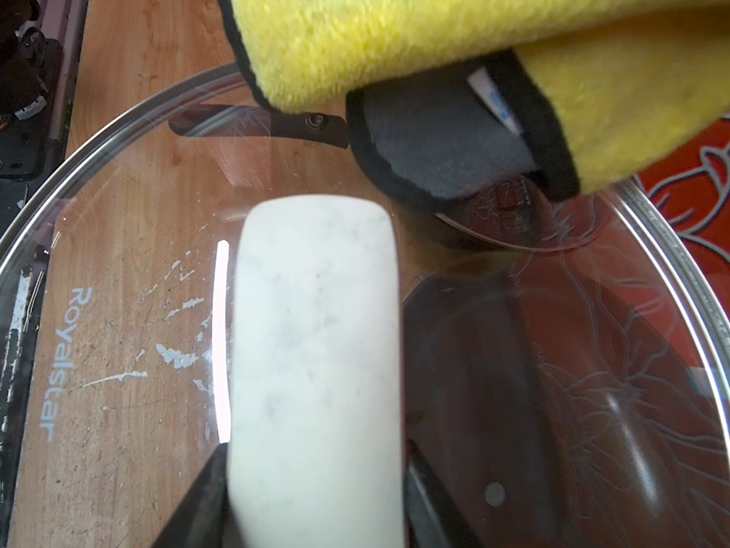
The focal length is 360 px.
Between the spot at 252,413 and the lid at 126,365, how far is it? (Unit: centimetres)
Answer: Close to 29.0 centimetres.
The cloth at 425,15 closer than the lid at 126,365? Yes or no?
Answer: Yes.
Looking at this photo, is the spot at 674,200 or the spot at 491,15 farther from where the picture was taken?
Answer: The spot at 674,200 lies farther out.
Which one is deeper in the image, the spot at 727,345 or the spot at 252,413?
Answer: The farther one is the spot at 727,345.
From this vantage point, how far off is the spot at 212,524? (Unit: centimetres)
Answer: Roughly 7.0 centimetres from the viewpoint.
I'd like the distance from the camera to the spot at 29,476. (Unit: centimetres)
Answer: Maybe 24.4 centimetres.
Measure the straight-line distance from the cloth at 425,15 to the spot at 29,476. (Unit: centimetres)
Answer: Close to 36.9 centimetres.
